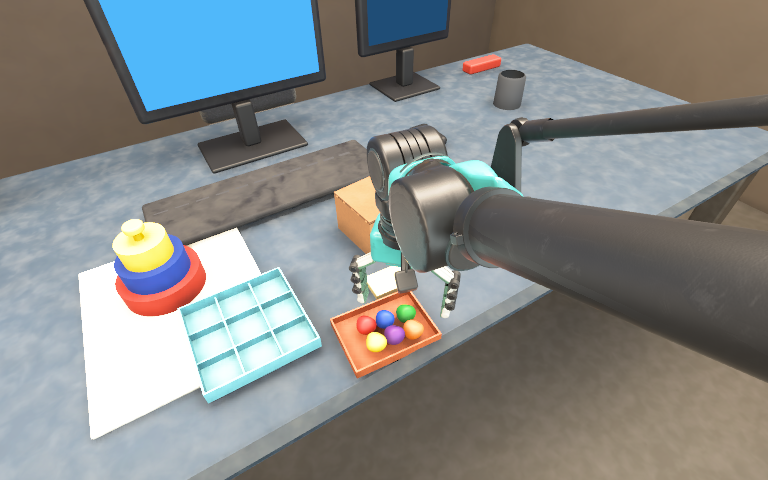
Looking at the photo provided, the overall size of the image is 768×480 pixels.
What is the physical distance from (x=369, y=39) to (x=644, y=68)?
1.859m

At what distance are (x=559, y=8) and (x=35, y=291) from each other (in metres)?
2.957

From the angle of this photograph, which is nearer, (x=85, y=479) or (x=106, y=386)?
(x=85, y=479)

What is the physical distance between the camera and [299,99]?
2.613m

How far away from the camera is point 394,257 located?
0.529 m

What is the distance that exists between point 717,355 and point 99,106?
2581mm

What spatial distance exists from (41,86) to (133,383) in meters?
2.009

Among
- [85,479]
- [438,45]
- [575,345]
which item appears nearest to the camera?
[85,479]

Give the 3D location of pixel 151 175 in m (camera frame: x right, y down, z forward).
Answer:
(-0.591, -0.164, 1.039)

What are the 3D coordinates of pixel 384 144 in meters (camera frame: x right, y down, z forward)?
(0.001, -0.099, 0.423)

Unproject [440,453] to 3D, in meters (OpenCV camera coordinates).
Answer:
(0.172, 0.648, 1.240)

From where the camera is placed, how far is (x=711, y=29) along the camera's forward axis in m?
1.950

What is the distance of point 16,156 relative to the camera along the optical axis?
2.011m

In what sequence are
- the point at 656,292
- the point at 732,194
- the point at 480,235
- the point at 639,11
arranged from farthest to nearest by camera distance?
the point at 639,11, the point at 732,194, the point at 480,235, the point at 656,292

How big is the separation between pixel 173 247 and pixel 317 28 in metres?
0.662

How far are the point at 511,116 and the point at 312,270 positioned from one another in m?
0.818

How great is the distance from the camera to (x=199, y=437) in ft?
1.843

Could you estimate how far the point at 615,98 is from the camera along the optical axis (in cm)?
131.9

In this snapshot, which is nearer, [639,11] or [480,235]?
[480,235]

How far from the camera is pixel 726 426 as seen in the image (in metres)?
1.283

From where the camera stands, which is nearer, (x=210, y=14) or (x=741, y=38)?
(x=210, y=14)

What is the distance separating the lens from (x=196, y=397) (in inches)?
23.77

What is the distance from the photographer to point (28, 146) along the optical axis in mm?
2013
